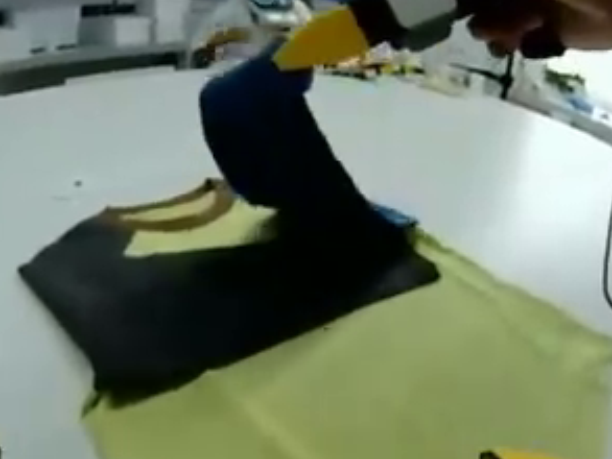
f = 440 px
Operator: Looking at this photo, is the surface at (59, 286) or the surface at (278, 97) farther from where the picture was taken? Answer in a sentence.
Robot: As for the surface at (59, 286) and the surface at (278, 97), the farther away is the surface at (59, 286).
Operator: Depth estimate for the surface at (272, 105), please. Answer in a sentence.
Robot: The camera sees the surface at (272, 105) at a depth of 233mm.
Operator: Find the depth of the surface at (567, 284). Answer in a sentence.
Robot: Looking through the camera, the surface at (567, 284) is about 419mm away.
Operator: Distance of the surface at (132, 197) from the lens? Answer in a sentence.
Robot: The range from the camera to the surface at (132, 197) is 425mm.
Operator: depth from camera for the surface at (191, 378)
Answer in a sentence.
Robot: The depth at the surface at (191, 378) is 238mm.
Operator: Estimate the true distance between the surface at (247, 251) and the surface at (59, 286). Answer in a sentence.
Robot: The distance from the surface at (247, 251) to the surface at (59, 286) is 153mm.
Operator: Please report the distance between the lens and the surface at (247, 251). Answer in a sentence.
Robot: The distance between the lens and the surface at (247, 251) is 363mm.
